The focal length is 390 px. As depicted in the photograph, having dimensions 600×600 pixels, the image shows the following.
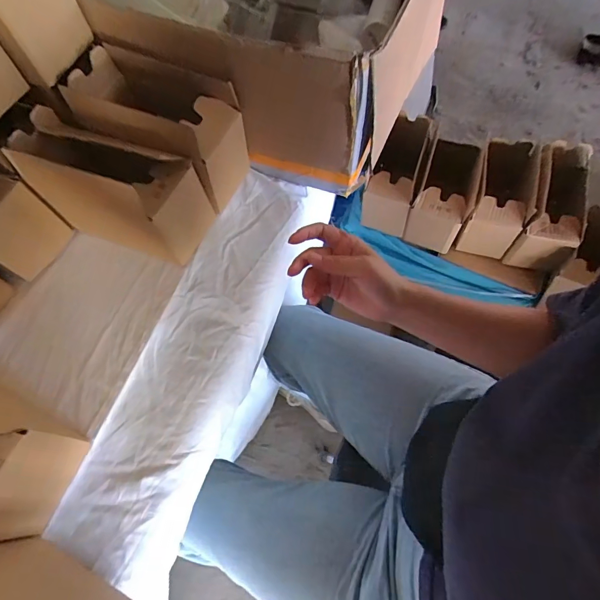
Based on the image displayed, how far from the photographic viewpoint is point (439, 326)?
41.2 centimetres

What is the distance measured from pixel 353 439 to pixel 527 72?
1.806 meters

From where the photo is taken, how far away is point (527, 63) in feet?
5.555

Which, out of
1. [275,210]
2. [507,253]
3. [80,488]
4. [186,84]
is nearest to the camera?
[80,488]

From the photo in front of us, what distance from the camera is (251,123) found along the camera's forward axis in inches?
21.30

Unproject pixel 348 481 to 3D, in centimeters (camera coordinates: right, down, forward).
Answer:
(7.4, 27.7, 59.0)

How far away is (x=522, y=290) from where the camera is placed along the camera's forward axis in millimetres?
785

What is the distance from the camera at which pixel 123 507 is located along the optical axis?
42.5cm

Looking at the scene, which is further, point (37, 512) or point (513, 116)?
point (513, 116)

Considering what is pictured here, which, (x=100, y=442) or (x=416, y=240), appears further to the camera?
(x=416, y=240)

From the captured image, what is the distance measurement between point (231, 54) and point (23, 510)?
0.518 metres

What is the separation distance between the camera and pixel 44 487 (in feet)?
1.286

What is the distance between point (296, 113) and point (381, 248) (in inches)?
16.39

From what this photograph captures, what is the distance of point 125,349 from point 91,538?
0.684 feet

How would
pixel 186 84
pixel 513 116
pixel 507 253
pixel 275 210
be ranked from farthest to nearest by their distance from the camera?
pixel 513 116 > pixel 507 253 > pixel 275 210 > pixel 186 84

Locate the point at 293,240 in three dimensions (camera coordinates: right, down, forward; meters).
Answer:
(-0.006, -0.061, 0.396)

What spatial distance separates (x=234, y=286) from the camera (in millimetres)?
535

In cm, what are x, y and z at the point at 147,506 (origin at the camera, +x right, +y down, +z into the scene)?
(-16.8, 22.8, 42.7)

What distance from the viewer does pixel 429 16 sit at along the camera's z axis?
0.646m

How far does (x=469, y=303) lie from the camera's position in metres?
0.415

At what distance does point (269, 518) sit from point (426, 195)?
1.947ft

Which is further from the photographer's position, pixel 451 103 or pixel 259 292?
pixel 451 103

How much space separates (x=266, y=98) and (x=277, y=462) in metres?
0.877
